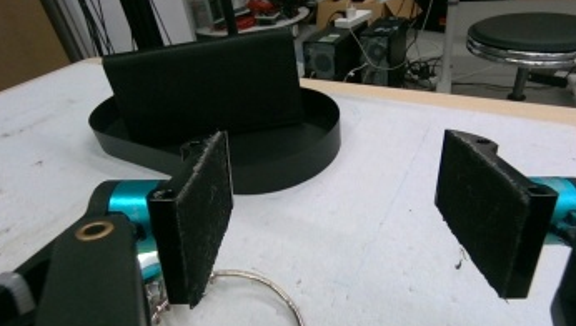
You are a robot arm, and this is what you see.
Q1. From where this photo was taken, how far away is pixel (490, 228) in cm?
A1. around 8.2 cm

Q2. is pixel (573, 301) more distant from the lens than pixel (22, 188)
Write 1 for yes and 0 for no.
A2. 0

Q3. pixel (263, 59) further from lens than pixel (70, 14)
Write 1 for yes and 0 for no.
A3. 0

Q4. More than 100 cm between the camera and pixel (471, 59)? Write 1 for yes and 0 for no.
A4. 1

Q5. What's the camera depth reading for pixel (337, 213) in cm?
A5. around 27.1 cm

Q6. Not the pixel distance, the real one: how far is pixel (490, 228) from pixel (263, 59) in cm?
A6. around 30.9 cm

